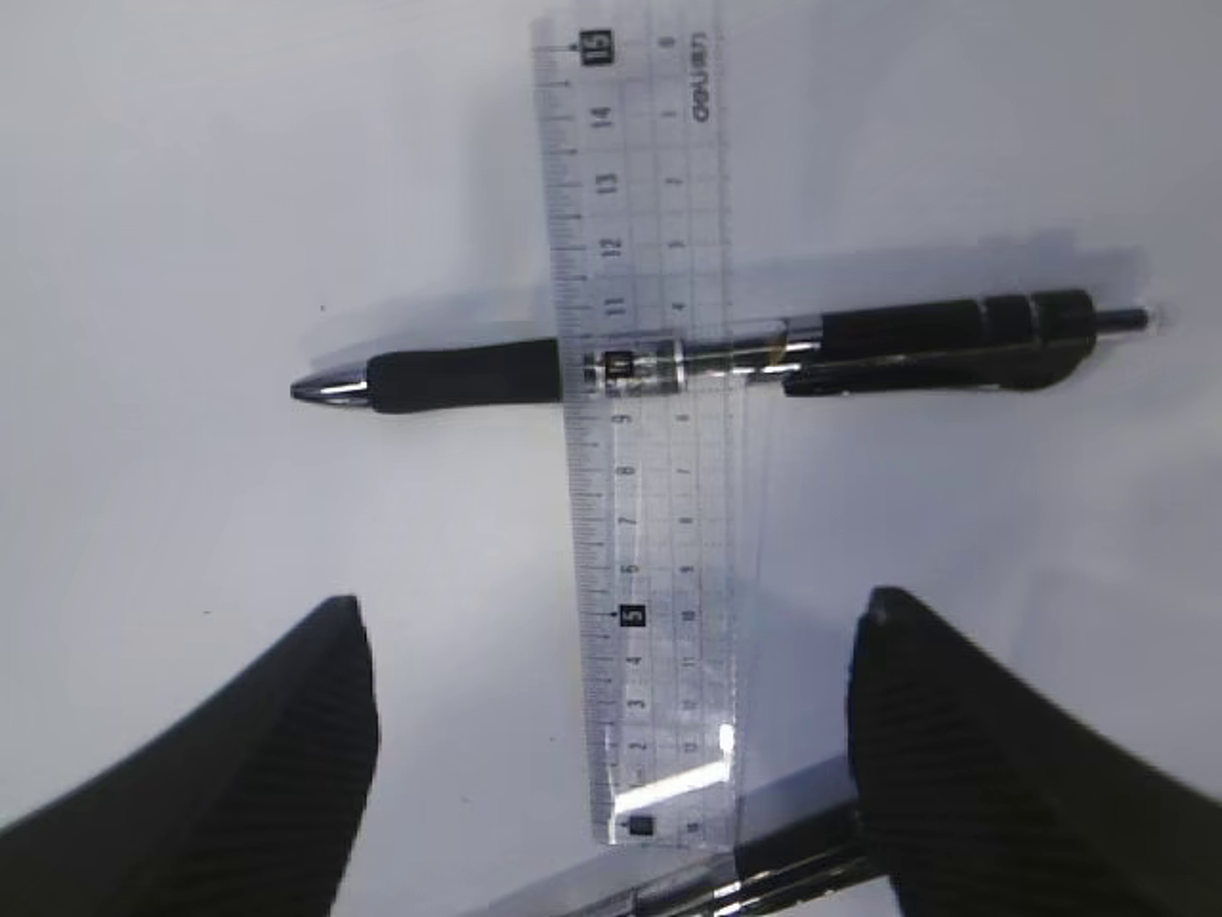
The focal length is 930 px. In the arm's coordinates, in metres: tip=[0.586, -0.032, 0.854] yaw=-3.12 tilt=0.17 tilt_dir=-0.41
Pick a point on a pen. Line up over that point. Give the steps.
Pen: pixel (1024, 342)
Going straight down, the gripper lands at: (644, 467)
Gap right in the image: about 0.062 m
Gap up in the image: about 0.025 m
Image right, in the arm's axes = (cos(yaw), sin(yaw)) = (cos(-3.12), sin(-3.12)) = (-1.000, -0.022)
Image up, in the arm's axes = (-sin(yaw), cos(yaw)) = (0.022, -1.000)
Move = gap right * image right + gap up * image up = 0.062 * (-1.000, -0.022) + 0.025 * (0.022, -1.000) = (-0.061, -0.026) m
Target = tip + move = (0.586, -0.032) + (-0.061, -0.026) = (0.525, -0.058) m
Distance to move = sqrt((-0.061)^2 + (-0.026)^2) = 0.066 m
Lined up to begin with (within 0.02 m)? 0.066 >= 0.02, so no
